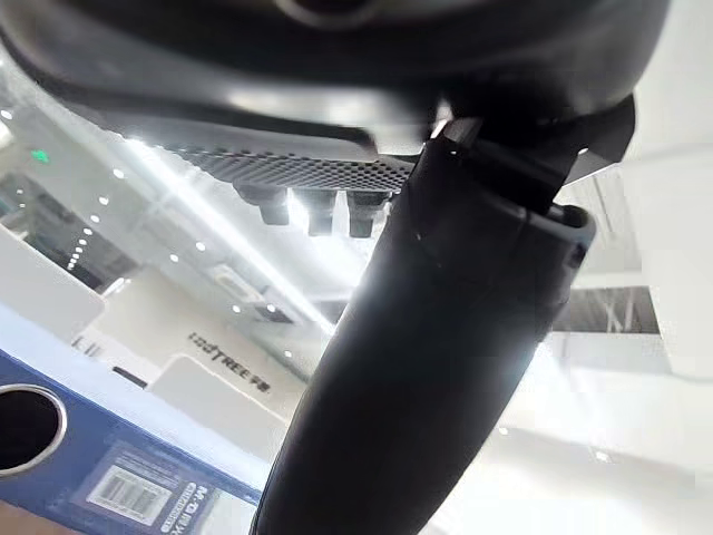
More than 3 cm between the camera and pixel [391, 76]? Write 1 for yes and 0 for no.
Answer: 1
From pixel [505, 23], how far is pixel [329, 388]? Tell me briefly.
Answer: My estimate is 6 cm.
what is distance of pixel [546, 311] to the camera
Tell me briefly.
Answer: Roughly 5 cm.
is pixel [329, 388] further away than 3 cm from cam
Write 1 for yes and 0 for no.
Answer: 1
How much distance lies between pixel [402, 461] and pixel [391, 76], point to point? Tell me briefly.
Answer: 6 cm or so.
